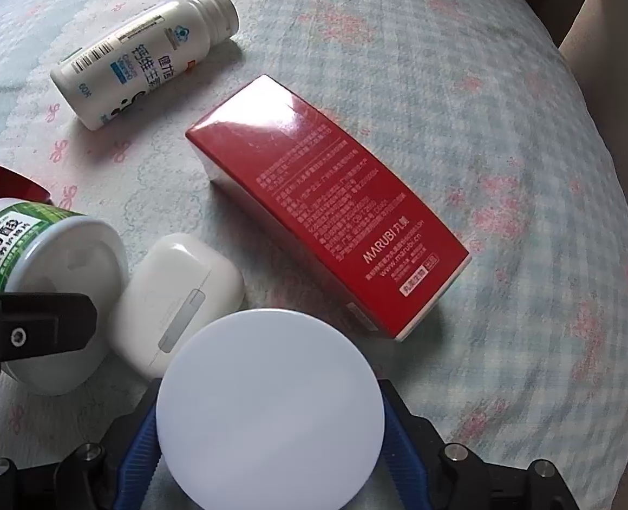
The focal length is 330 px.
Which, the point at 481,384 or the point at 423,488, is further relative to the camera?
the point at 481,384

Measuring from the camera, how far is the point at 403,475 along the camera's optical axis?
7.4 centimetres

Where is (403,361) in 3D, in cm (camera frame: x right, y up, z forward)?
(3.6, -4.1, 12.4)

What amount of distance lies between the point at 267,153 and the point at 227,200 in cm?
4.2

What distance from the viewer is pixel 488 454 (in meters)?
0.114

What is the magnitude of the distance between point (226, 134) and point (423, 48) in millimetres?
164

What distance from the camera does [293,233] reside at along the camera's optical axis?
0.332 ft

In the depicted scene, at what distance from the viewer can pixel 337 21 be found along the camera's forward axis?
0.609ft

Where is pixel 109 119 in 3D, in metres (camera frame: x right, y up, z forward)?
(-0.106, 0.078, 0.144)

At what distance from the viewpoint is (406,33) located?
0.620 ft

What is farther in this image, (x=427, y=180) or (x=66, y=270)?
(x=427, y=180)

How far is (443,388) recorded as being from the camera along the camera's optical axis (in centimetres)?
12.1

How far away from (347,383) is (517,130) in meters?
0.188

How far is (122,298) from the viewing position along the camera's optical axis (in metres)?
0.111

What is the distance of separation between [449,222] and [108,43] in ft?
0.612

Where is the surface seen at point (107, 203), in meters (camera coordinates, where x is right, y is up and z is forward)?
(-0.097, 0.028, 0.135)

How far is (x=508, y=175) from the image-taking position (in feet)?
0.516

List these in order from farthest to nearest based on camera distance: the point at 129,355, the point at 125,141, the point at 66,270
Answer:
the point at 125,141 → the point at 129,355 → the point at 66,270

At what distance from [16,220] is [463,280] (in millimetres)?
172

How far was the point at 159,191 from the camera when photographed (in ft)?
0.456

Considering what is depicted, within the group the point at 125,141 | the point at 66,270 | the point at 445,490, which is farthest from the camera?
the point at 125,141

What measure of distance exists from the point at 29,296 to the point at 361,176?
0.107 metres

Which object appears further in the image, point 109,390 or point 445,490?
point 109,390
